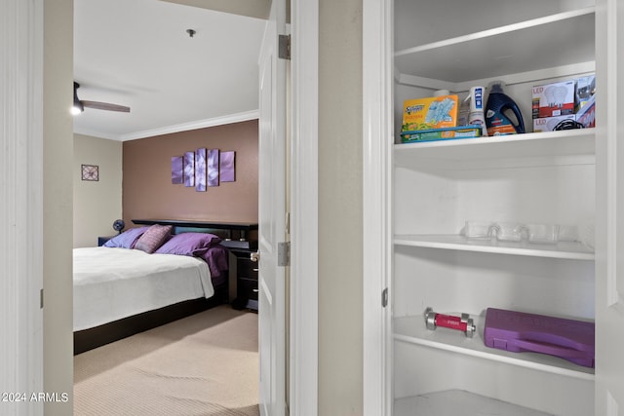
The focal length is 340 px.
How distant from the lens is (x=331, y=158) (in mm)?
1185

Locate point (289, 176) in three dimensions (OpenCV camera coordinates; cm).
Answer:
(-10, -14, 152)

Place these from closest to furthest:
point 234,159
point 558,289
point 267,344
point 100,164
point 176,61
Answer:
point 558,289 < point 267,344 < point 176,61 < point 234,159 < point 100,164

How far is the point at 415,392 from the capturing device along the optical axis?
4.76ft

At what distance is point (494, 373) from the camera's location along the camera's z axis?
138 cm

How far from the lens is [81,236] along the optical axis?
17.4 ft

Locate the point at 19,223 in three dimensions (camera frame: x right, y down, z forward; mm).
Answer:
(-923, 49, 1067)

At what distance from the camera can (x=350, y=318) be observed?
1.17 meters

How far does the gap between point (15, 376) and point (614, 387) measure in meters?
1.56

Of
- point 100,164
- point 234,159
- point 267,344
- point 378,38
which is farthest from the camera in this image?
point 100,164

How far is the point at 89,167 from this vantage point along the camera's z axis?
546 centimetres

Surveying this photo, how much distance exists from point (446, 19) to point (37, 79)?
151 centimetres

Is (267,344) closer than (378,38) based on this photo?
No

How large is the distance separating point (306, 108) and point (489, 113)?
0.67m

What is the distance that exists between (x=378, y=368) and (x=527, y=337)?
51 centimetres

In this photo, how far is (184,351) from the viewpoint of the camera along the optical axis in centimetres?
311

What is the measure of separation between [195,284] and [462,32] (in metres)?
3.58

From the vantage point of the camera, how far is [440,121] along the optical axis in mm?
1192

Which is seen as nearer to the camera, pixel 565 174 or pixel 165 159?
pixel 565 174

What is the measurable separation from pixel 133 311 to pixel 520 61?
3598mm

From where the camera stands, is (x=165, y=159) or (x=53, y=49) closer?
(x=53, y=49)

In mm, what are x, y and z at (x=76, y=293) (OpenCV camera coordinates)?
(-2004, 730, 2885)

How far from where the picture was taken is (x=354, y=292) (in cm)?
116
